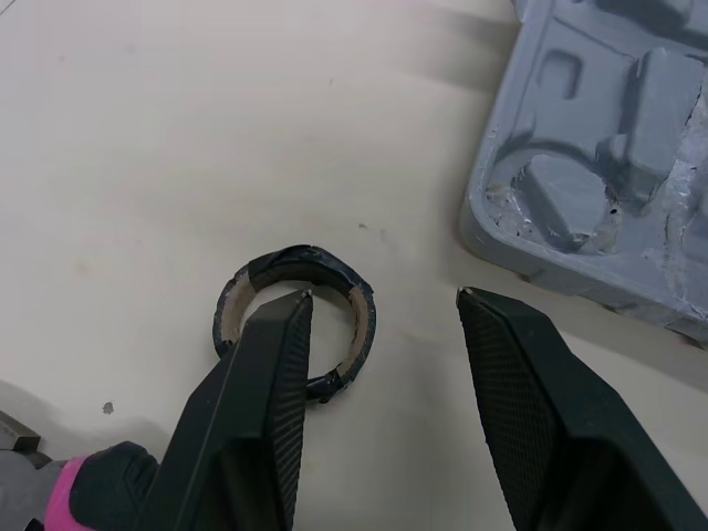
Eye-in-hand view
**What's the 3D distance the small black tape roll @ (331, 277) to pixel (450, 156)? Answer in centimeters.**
The distance is about 6.3 cm.

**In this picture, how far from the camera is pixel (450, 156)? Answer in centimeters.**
Looks like 14.7 cm.

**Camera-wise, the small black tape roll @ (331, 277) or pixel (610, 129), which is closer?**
the small black tape roll @ (331, 277)

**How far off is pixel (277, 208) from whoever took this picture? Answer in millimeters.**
Approximately 138 mm.

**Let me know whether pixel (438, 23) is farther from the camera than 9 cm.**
yes

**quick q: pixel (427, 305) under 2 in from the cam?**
no

